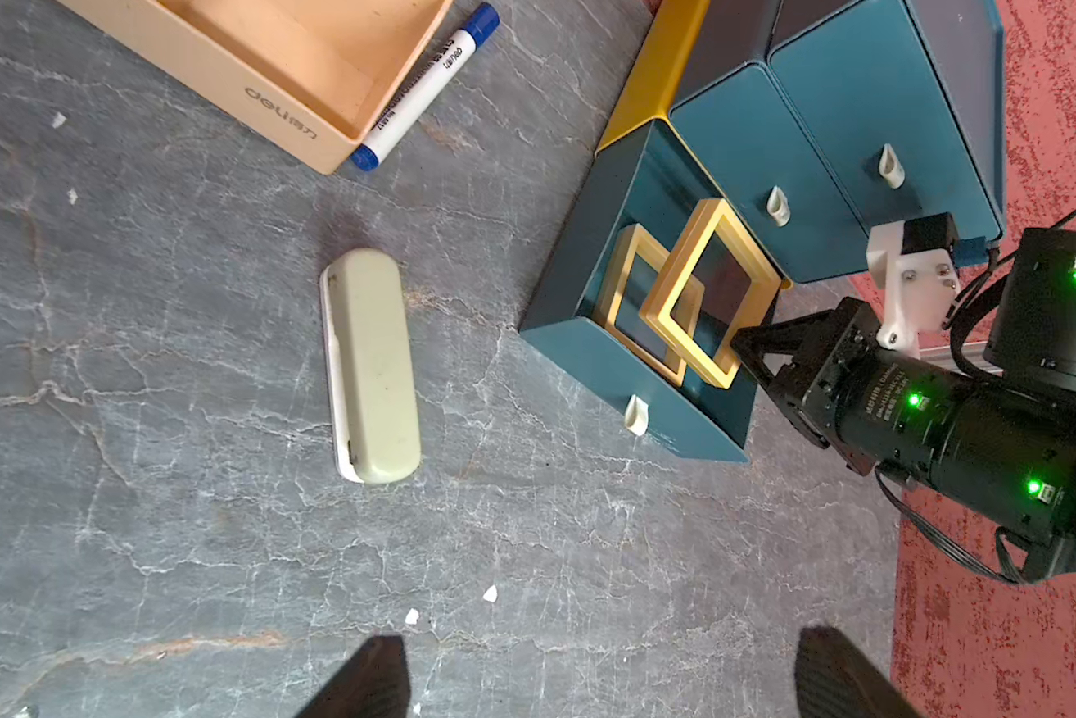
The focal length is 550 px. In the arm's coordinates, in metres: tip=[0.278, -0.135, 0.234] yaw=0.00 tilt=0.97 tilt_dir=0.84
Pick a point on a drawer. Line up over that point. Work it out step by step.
Drawer: at (845, 88)
Spot straight below the gripper: (263, 534)
Error right in the image ~ 0.226 m
Error up in the image ~ 0.227 m
Image right, in the arm's axes = (cos(yaw), sin(yaw)) = (cos(0.00), sin(0.00)) = (1.000, 0.000)
Image up, in the arm's axes = (-sin(yaw), cos(yaw)) = (0.000, 1.000)
Move = error right * image right + error up * image up = 0.226 * (1.000, 0.000) + 0.227 * (0.000, 1.000) = (0.226, 0.227) m
Goal = tip + move = (0.278, -0.135) + (0.226, 0.227) = (0.504, 0.092) m
Distance to move = sqrt(0.226**2 + 0.227**2) = 0.320 m
Already lined up (within 0.02 m)? 0.320 >= 0.02, so no
